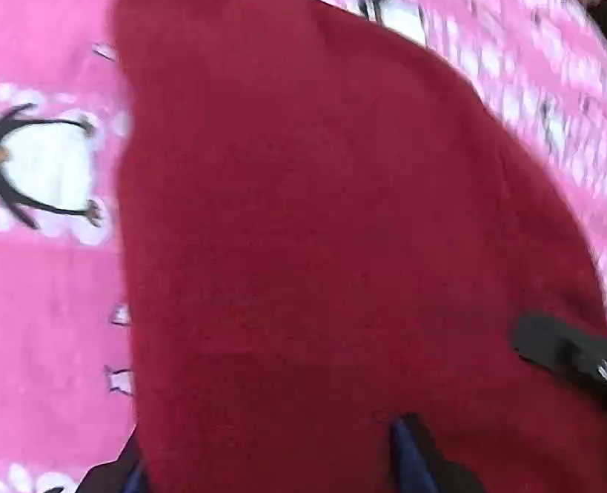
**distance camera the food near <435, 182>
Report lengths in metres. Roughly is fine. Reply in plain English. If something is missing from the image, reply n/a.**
n/a

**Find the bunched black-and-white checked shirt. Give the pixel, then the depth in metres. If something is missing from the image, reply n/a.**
n/a

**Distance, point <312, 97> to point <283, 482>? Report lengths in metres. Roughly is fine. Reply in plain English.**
The distance is about 0.12m.

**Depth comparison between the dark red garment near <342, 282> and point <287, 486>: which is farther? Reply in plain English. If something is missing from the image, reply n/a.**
It would be the dark red garment near <342, 282>.

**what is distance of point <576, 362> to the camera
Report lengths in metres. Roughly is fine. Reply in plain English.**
Approximately 0.14m.

